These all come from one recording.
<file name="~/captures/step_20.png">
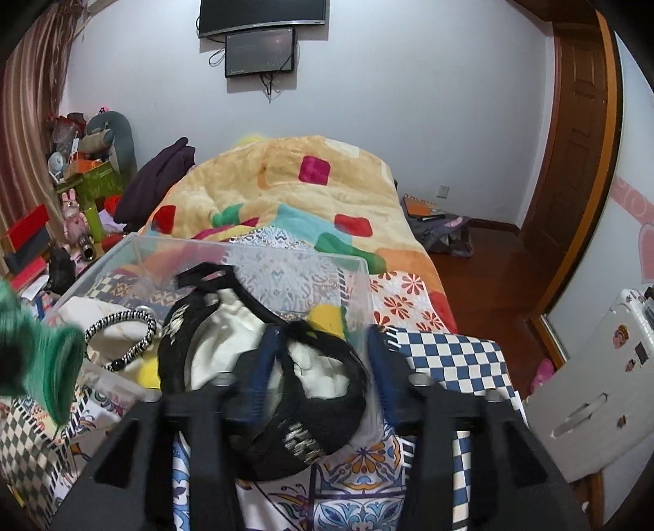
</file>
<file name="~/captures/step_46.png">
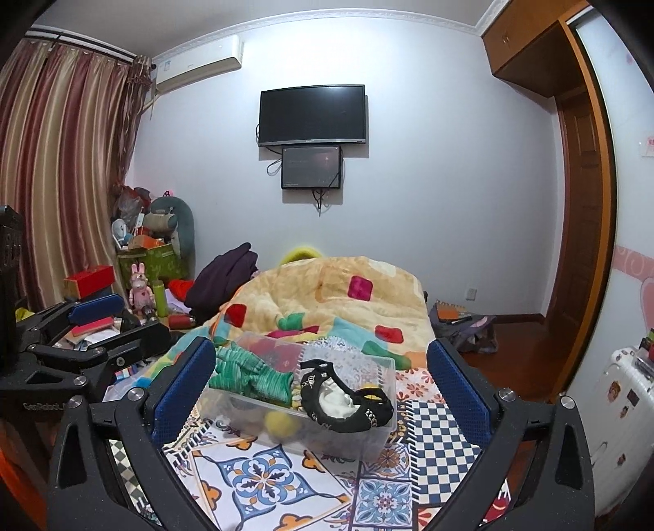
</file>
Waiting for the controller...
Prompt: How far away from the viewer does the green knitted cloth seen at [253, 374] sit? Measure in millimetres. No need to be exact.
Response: 295

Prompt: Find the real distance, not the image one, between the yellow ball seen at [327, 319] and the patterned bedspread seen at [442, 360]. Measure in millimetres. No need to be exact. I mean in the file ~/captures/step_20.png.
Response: 124

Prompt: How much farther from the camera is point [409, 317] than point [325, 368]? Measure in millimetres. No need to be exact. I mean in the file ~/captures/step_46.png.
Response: 512

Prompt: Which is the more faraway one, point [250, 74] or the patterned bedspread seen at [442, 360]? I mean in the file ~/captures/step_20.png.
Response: point [250, 74]

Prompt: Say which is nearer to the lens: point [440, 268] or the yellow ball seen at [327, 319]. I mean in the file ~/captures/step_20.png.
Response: yellow ball seen at [327, 319]

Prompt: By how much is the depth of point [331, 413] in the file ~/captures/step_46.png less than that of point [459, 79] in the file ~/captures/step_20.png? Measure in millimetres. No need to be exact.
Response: 832

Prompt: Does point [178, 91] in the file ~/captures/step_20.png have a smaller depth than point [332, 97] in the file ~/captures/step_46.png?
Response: Yes.

